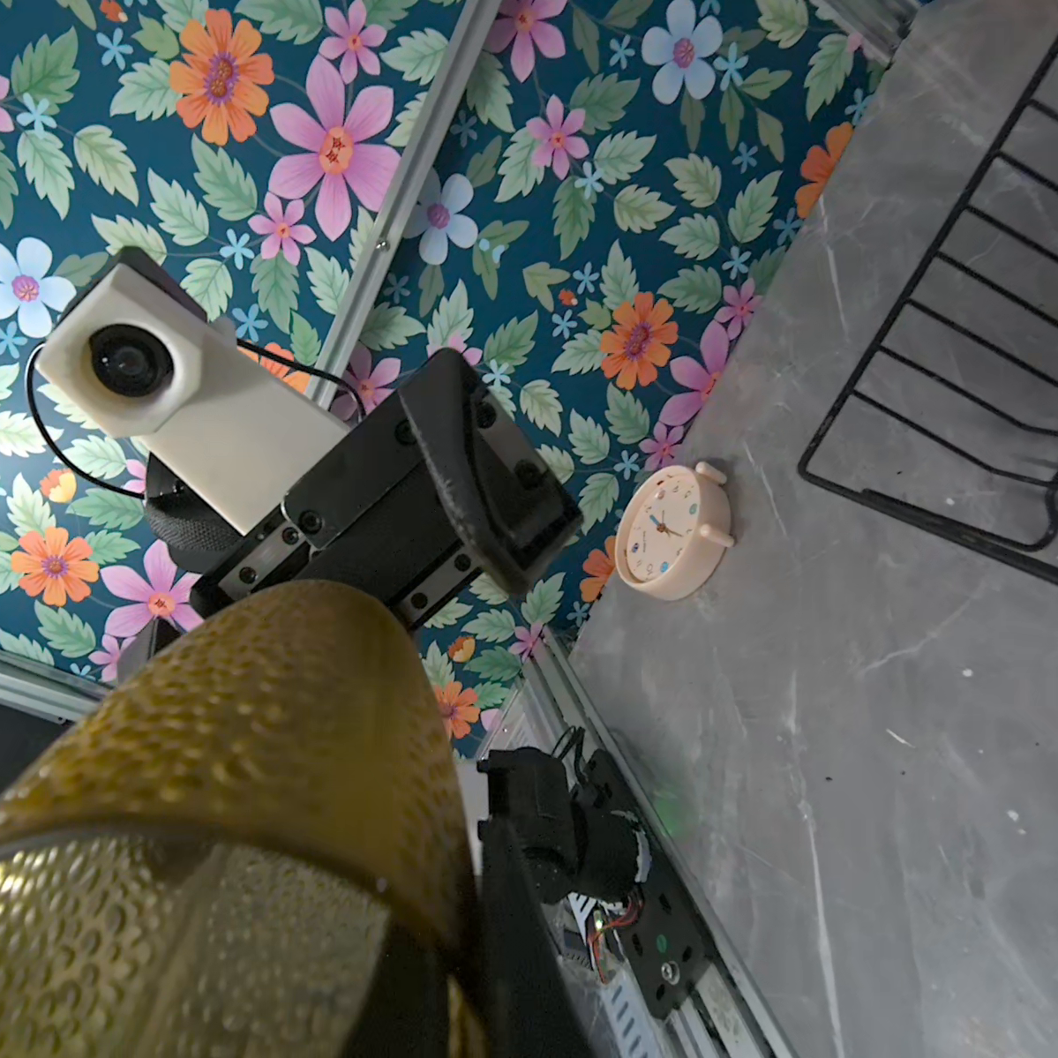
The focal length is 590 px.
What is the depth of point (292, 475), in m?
0.196
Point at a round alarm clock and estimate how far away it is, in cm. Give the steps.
Location: (673, 532)
Opposite edges: (634, 588), (719, 471)
Size in pixels = sqrt((719 - 634)^2 + (588 - 471)^2) = 145 px
True size ≈ 13.4 cm
Distance = focal length * true size / size in pixels = 590 * 13.4 / 145 = 54.5 cm
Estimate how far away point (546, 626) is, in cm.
80.3
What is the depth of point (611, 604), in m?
0.680
